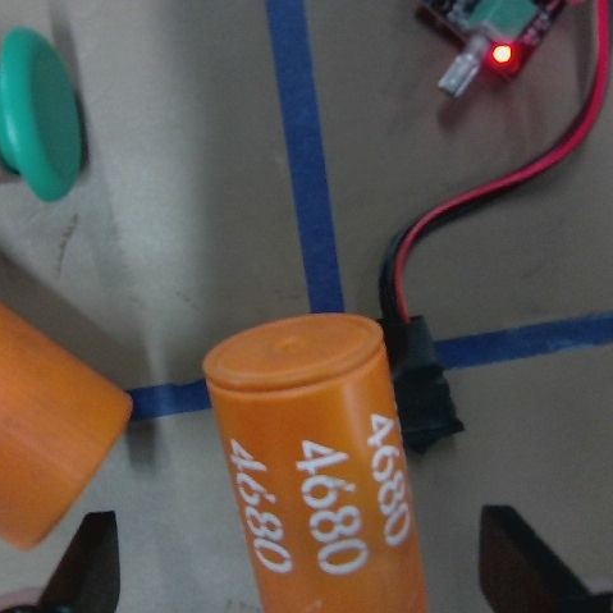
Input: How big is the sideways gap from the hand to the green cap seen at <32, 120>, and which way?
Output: 6 centimetres left.
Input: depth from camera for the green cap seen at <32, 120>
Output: Approximately 13 centimetres.
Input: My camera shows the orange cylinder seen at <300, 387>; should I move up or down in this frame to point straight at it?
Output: Up.
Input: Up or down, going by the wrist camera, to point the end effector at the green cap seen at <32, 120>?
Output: Up.
